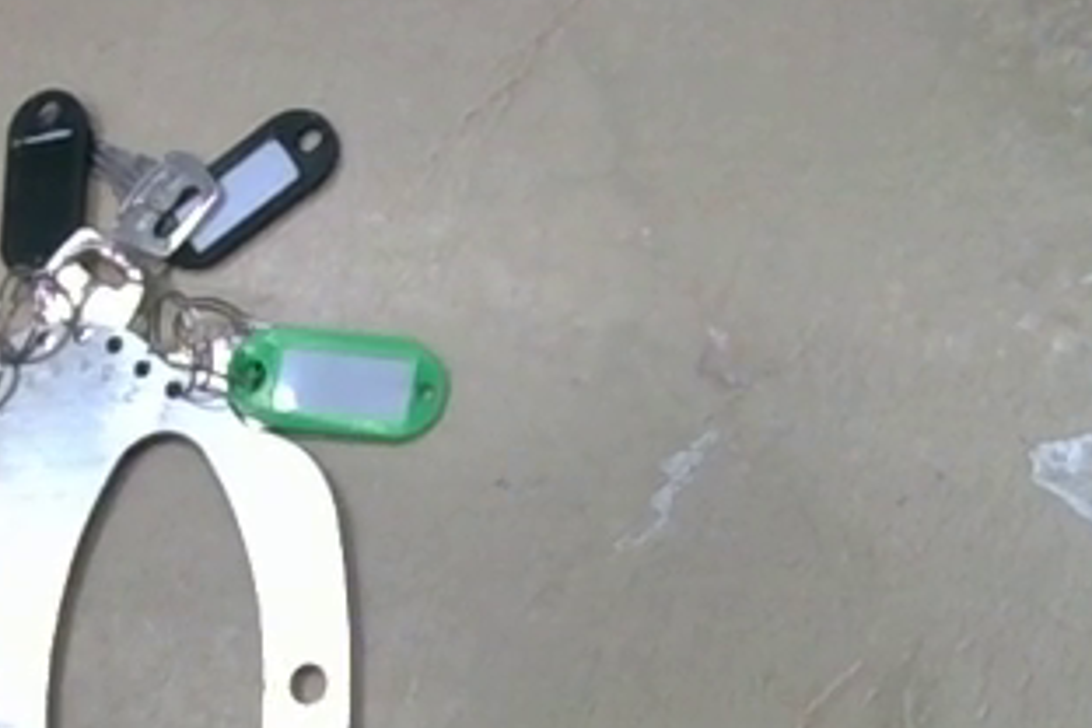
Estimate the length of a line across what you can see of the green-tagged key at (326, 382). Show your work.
Physical span ≈ 4.9 cm
Edge pixels: (228, 373), (444, 394)
Span in pixels = √((444 − 228)² + (394 − 373)²) = 217 px
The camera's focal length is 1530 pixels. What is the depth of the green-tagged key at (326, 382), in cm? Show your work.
Distance from the camera = focal length × physical span / span in pixels = 1530 × 4.9 / 217 = 34.5 cm
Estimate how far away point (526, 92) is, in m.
0.335
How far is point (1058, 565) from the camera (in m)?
0.278
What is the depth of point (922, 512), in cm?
28.8
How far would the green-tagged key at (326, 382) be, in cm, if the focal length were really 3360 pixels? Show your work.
Distance from the camera = focal length × physical span / span in pixels = 3360 × 4.9 / 217 = 75.9 cm
